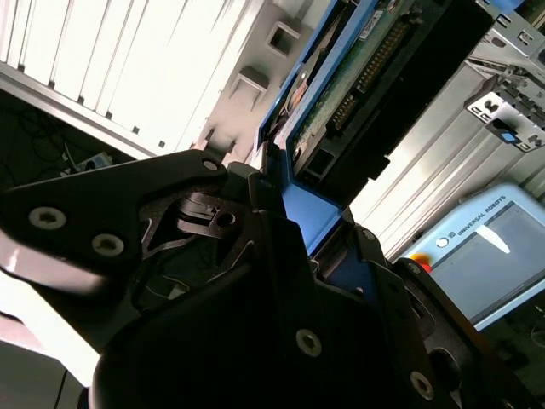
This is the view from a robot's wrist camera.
The range from the camera to pixel 398,296 is 10 cm.
Pixel 536,91 lies at roughly 30 cm from the camera.
The z-distance from the camera to pixel 364,154 is 13 cm.
Between pixel 519,319 and pixel 32,238, the one lying at greater depth is pixel 519,319.
